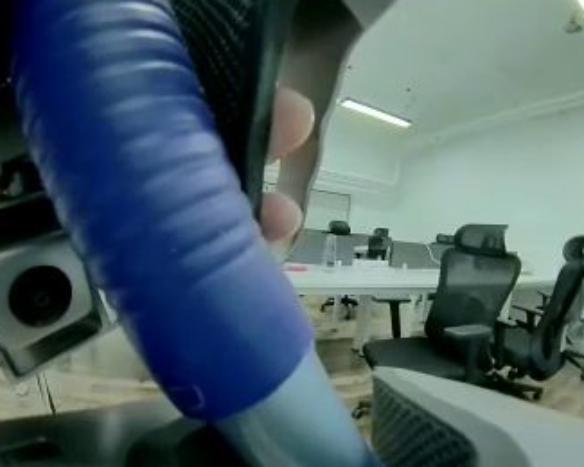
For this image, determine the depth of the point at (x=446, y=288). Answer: 62.3 in
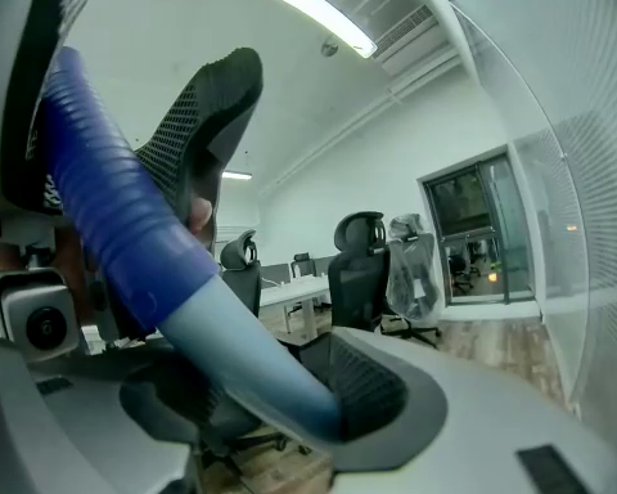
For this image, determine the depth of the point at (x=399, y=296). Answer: 72.1 in
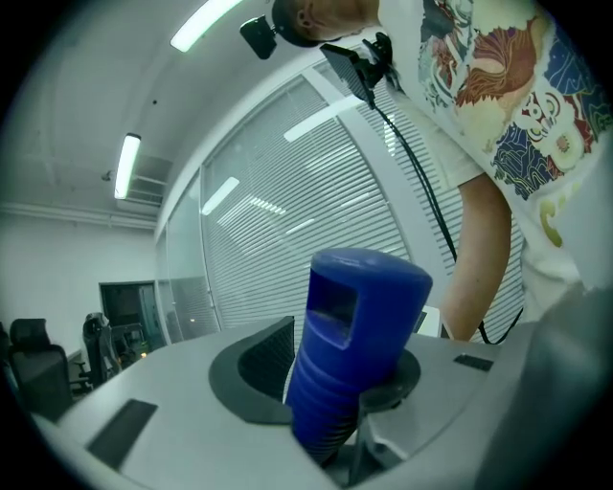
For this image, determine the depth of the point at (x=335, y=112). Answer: 24.8 in
